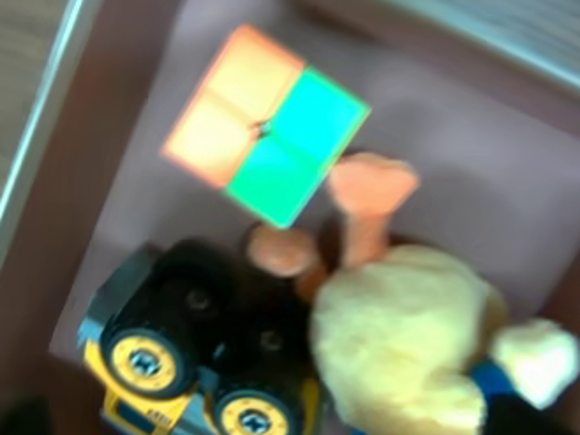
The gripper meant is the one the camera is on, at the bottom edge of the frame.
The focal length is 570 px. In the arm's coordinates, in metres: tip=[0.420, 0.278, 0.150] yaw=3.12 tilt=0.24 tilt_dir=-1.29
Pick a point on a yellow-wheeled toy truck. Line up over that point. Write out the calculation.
Yellow-wheeled toy truck: at (196, 323)
Where the gripper would land: (282, 241)
Error right in the image ≈ -0.028 m
Error up in the image ≈ -0.024 m
Image right, in the arm's axes = (cos(yaw), sin(yaw)) = (cos(3.12), sin(3.12)) = (-1.000, 0.022)
Image up, in the arm's axes = (-sin(yaw), cos(yaw)) = (-0.022, -1.000)
Move = error right × image right + error up × image up = -0.028 × (-1.000, 0.022) + (-0.024) × (-0.022, -1.000) = (0.029, 0.023) m
Goal = tip + move = (0.420, 0.278) + (0.029, 0.023) = (0.449, 0.301) m
Length of the move = √(0.029² + 0.023²) = 0.037 m
Lined up before moving (within 0.02 m)? 0.037 ≥ 0.02, so no
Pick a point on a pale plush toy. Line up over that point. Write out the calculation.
Pale plush toy: at (408, 312)
Where the gripper would land: (282, 241)
Error right in the image ≈ 0.043 m
Error up in the image ≈ -0.015 m
Image right, in the arm's axes = (cos(yaw), sin(yaw)) = (cos(3.12), sin(3.12)) = (-1.000, 0.022)
Image up, in the arm's axes = (-sin(yaw), cos(yaw)) = (-0.022, -1.000)
Move = error right × image right + error up × image up = 0.043 × (-1.000, 0.022) + (-0.015) × (-0.022, -1.000) = (-0.043, 0.016) m
Goal = tip + move = (0.420, 0.278) + (-0.043, 0.016) = (0.377, 0.294) m
Length of the move = √((-0.043)² + 0.016²) = 0.046 m
Lined up before moving (within 0.02 m)? 0.046 ≥ 0.02, so no
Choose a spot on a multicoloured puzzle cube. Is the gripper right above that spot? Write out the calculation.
Multicoloured puzzle cube: at (263, 132)
Where the gripper would land: (282, 241)
Error right in the image ≈ -0.006 m
Error up in the image ≈ 0.043 m
Image right, in the arm's axes = (cos(yaw), sin(yaw)) = (cos(3.12), sin(3.12)) = (-1.000, 0.022)
Image up, in the arm's axes = (-sin(yaw), cos(yaw)) = (-0.022, -1.000)
Move = error right × image right + error up × image up = -0.006 × (-1.000, 0.022) + 0.043 × (-0.022, -1.000) = (0.005, -0.043) m
Goal = tip + move = (0.420, 0.278) + (0.005, -0.043) = (0.425, 0.235) m
Length of the move = √(0.005² + (-0.043)²) = 0.043 m
Lined up (within 0.02 m)? 0.043 ≥ 0.02, so no
